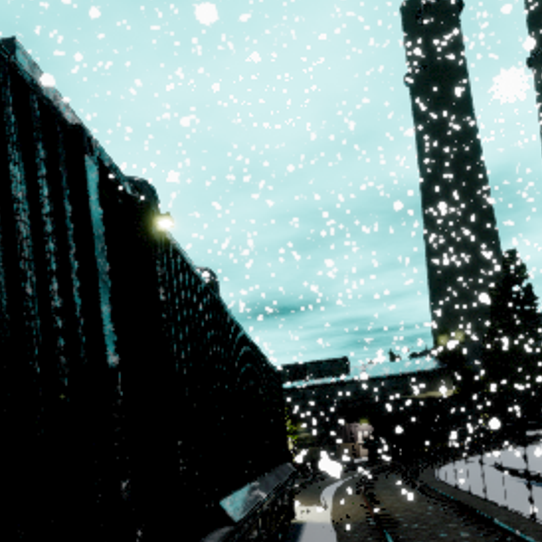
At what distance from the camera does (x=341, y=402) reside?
2398 inches

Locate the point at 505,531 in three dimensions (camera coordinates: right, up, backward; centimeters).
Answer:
(423, -467, -1051)

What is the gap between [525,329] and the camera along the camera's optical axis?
6704cm

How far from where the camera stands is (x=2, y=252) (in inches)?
109

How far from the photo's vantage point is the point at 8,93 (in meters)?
3.11

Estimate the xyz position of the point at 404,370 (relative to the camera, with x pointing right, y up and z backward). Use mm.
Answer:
(13406, -10318, -62231)

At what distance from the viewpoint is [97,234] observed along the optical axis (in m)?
3.79

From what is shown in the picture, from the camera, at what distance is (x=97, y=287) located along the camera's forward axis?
3.62 meters

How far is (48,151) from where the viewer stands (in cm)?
352

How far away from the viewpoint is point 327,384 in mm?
61496

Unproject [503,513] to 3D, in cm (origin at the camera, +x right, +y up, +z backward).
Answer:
(544, -566, -1375)

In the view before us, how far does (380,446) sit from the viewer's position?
42833 mm
